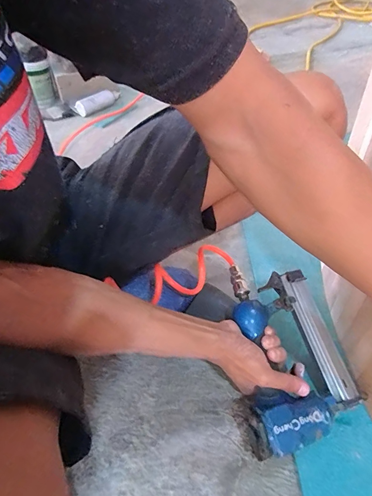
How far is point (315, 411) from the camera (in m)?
0.458
